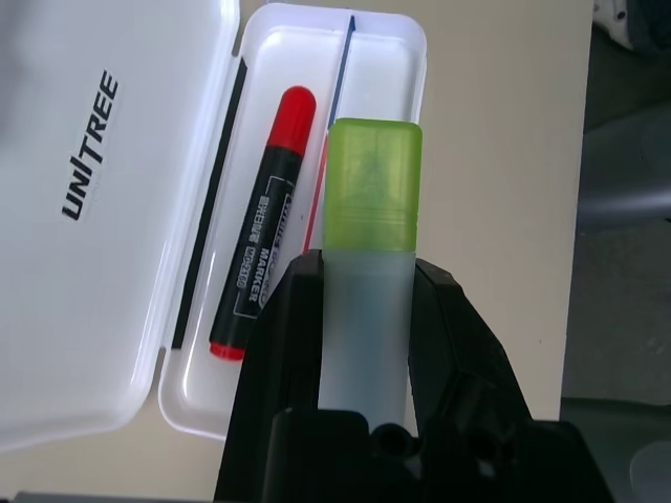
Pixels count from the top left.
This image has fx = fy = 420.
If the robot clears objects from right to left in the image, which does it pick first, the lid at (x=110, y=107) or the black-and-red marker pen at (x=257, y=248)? the black-and-red marker pen
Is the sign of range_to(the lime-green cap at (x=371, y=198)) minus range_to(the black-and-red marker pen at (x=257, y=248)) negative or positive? negative
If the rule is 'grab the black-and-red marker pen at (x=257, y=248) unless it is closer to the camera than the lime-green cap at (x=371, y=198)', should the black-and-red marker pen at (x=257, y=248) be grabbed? yes
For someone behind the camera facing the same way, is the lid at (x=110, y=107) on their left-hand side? yes
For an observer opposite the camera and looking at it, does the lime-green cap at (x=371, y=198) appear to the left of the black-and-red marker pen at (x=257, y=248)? yes
